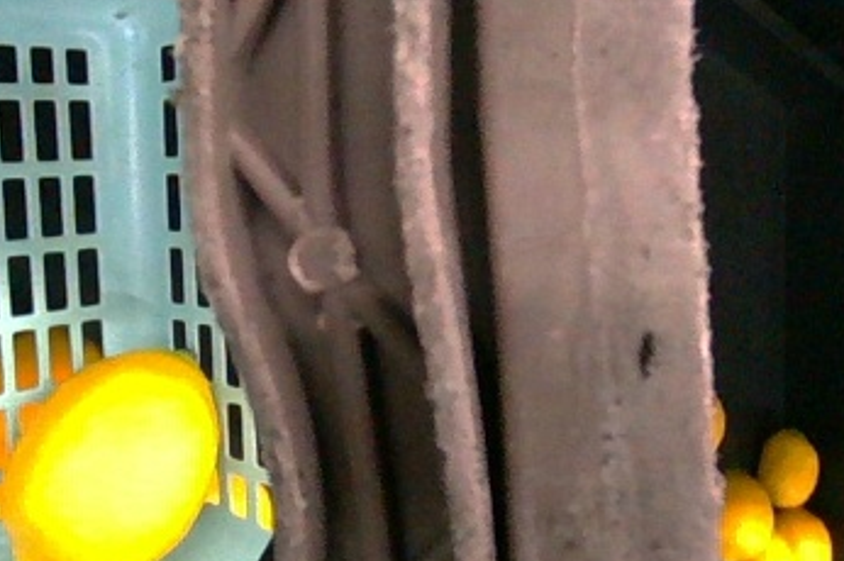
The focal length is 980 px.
Question: Give me the depth of the plump yellow lemon.
Answer: Approx. 321 millimeters.

Question: The plump yellow lemon — how wide is it in reality?
Answer: Approx. 82 millimeters.

